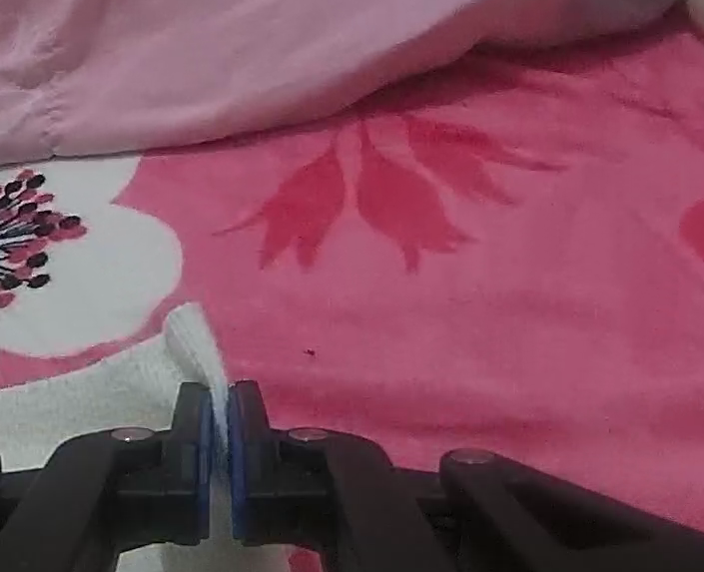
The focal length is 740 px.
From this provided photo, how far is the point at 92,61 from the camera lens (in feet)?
1.190

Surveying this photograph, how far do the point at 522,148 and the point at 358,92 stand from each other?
0.276 ft

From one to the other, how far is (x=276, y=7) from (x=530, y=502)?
1.032 ft

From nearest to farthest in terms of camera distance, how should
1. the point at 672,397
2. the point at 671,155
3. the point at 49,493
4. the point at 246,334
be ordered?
1. the point at 49,493
2. the point at 672,397
3. the point at 246,334
4. the point at 671,155

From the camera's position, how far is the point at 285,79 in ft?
1.139

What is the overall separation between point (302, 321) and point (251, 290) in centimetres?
2.8

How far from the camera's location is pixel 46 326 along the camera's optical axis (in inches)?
10.39

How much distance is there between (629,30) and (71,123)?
312 mm

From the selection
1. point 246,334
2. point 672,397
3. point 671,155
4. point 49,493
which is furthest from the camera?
point 671,155

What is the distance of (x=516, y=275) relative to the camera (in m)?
0.259

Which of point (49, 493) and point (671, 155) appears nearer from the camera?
point (49, 493)

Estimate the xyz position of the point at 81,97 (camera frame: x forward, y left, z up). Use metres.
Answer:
(0.359, 0.138, 0.098)

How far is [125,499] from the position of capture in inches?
3.57

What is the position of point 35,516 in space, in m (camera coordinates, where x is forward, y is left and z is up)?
(0.074, 0.033, -0.026)

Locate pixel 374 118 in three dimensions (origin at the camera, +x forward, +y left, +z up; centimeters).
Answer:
(35.5, -1.2, 8.0)

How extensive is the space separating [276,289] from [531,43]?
0.670 ft

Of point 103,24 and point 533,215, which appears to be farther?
point 103,24

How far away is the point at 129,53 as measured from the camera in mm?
359

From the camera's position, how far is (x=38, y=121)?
35.8 centimetres

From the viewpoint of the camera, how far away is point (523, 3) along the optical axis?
35.0 cm

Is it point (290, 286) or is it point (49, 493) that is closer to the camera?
point (49, 493)

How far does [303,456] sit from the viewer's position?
0.333ft

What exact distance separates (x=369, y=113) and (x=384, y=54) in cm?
3.1
